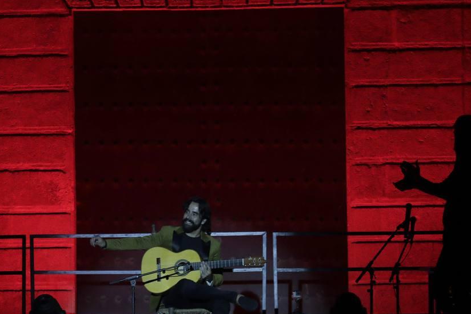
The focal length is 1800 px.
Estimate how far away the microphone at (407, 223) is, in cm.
1389.1
